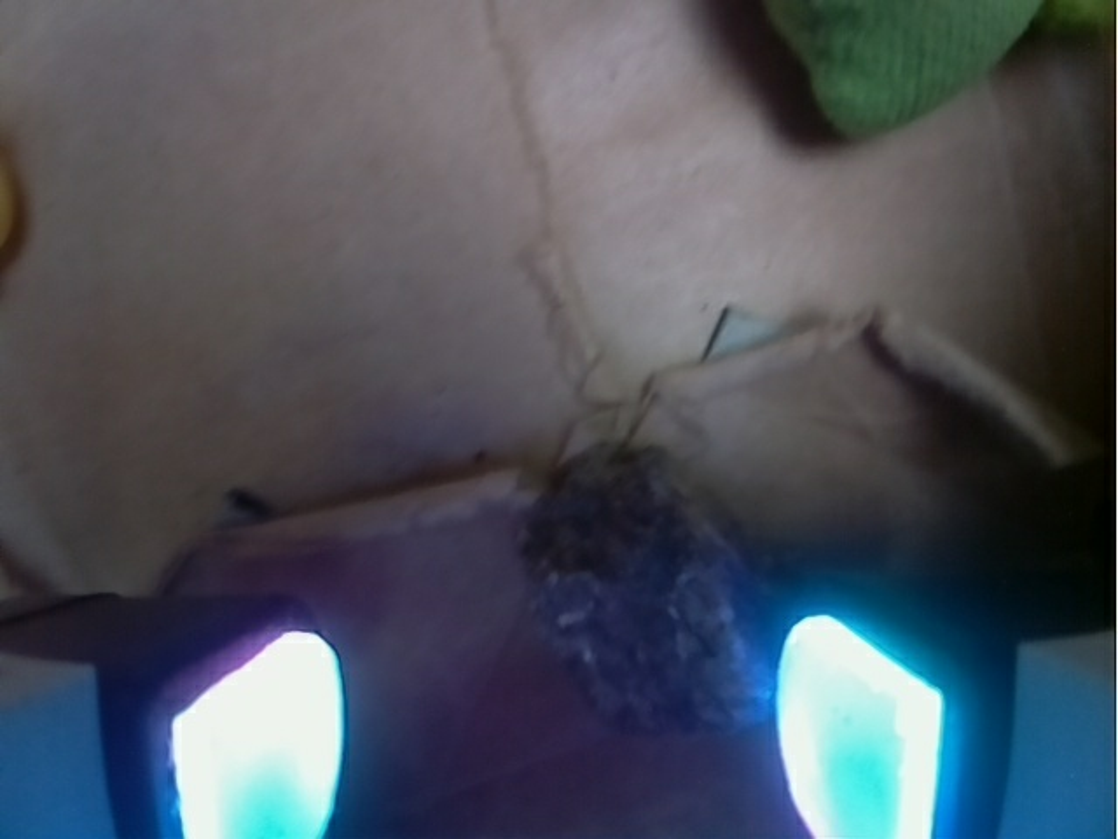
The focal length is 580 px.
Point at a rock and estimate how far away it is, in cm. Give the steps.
Pixel: (645, 586)
Edge pixels: (557, 478), (730, 725)
Apparent span = sqrt((730 - 557)^2 + (725 - 478)^2) = 302 px
Physical span ≈ 3.9 cm
Depth = focal length * physical span / apparent span = 580 * 3.9 / 302 = 7.5 cm
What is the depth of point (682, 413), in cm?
8.7
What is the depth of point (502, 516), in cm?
9.0
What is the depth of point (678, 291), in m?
0.084
